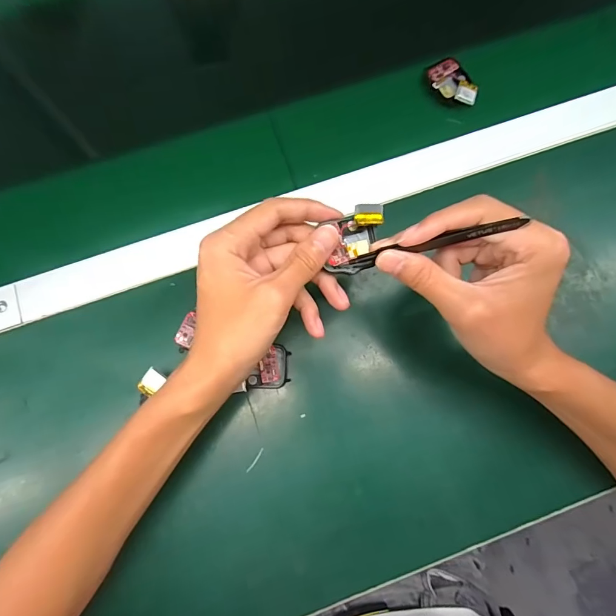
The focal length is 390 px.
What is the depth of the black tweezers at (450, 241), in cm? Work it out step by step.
Opposite edges: (348, 263), (528, 218)
True size across the view ~ 11.3 cm
Apparent size = sqrt((528 - 348)**2 + (263 - 218)**2) = 186 px
Depth = focal length * true size / apparent size = 390 * 11.3 / 186 = 23.7 cm
